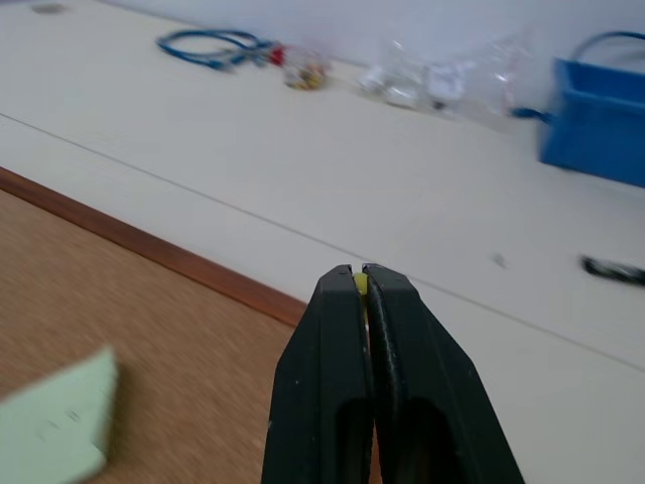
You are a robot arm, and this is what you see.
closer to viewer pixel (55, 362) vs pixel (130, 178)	pixel (55, 362)
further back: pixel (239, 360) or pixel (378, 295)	pixel (239, 360)
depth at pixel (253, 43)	66.8 cm
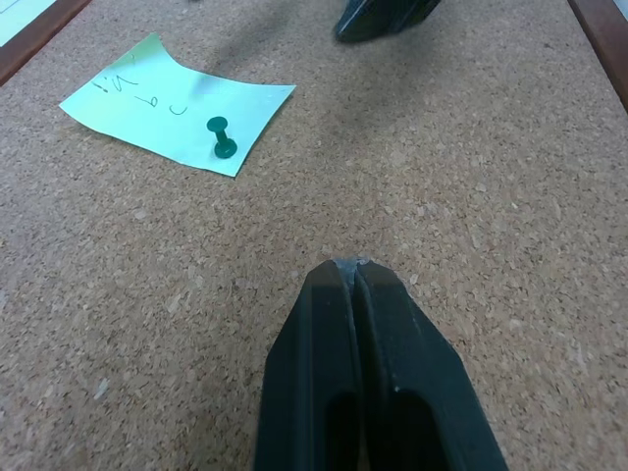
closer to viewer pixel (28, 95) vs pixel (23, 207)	pixel (23, 207)
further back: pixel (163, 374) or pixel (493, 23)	pixel (493, 23)
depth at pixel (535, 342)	9.3 cm
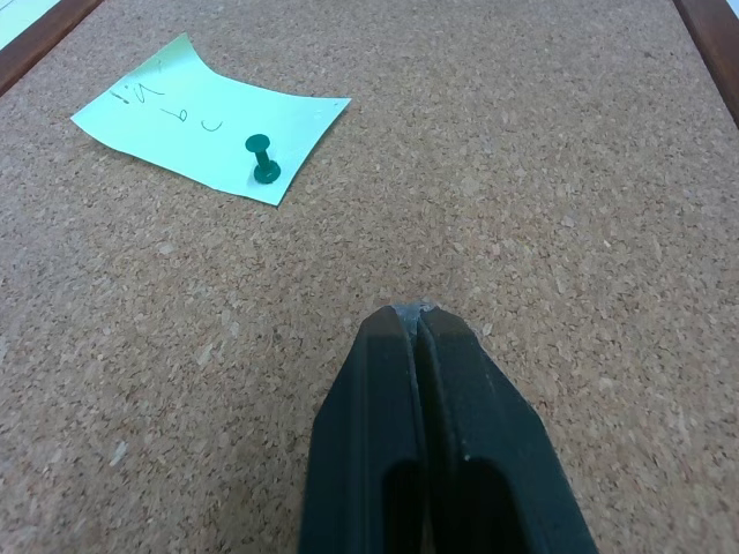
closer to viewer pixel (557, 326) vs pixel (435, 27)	pixel (557, 326)
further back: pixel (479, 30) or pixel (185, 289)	pixel (479, 30)
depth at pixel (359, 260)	11.7 cm
